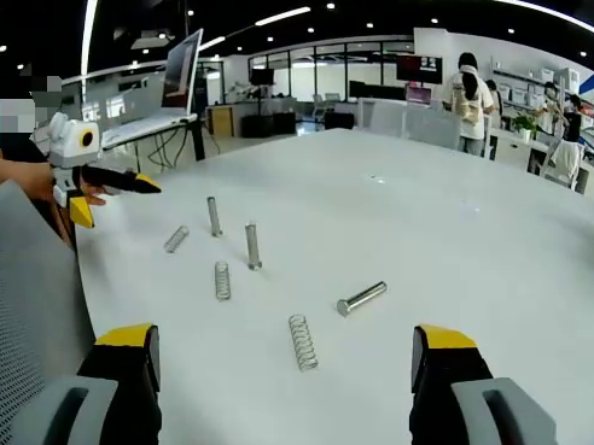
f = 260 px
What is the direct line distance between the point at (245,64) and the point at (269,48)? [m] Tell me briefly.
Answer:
approx 0.689 m
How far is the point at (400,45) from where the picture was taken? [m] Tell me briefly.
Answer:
3.974 m from the camera.
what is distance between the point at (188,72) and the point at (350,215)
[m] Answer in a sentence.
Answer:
I'd say 0.538 m.
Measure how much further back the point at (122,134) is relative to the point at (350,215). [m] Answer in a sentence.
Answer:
It's 0.132 m deeper.
